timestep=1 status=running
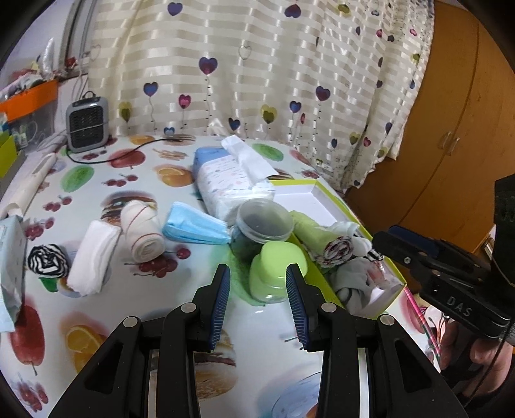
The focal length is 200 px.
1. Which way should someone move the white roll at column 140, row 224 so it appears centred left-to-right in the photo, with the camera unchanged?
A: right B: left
A
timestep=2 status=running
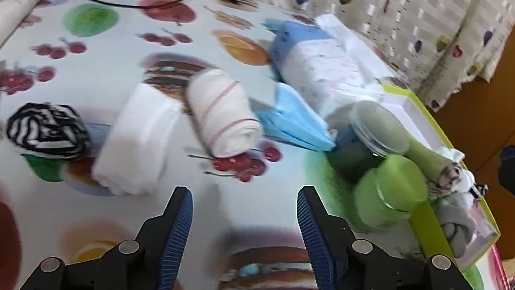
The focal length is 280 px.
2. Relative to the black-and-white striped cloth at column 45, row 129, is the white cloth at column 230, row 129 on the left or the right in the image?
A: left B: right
B
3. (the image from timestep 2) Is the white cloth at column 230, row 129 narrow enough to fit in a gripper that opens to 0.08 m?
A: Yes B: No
A
